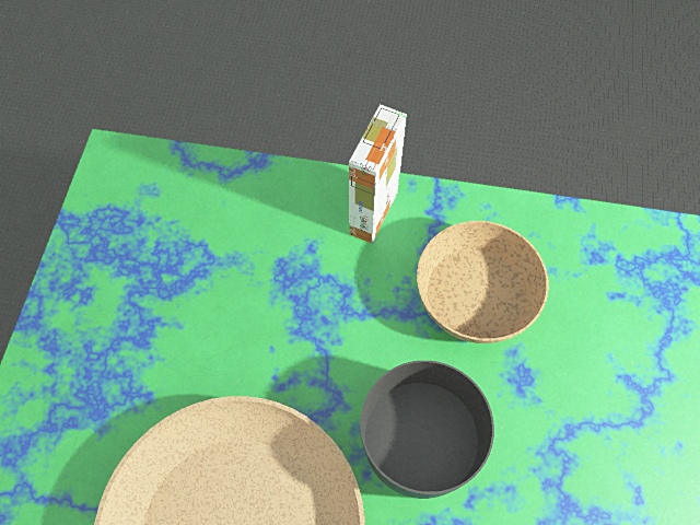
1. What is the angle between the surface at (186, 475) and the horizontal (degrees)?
0 deg
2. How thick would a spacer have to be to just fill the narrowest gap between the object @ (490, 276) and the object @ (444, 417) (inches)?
1.6 inches
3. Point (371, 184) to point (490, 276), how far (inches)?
7.7 inches
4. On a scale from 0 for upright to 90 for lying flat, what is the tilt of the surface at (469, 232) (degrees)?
15 deg
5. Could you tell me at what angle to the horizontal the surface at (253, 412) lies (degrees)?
42 deg
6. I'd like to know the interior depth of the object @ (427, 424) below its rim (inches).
2.4 inches
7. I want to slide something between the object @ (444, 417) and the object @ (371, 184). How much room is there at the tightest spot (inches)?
6.6 inches
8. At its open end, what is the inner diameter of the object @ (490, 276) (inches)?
5.4 inches
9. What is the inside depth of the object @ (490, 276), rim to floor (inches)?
1.7 inches
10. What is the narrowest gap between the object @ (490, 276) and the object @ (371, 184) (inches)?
2.5 inches
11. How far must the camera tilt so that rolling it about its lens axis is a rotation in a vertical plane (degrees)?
65 deg
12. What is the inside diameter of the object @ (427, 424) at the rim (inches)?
4.9 inches
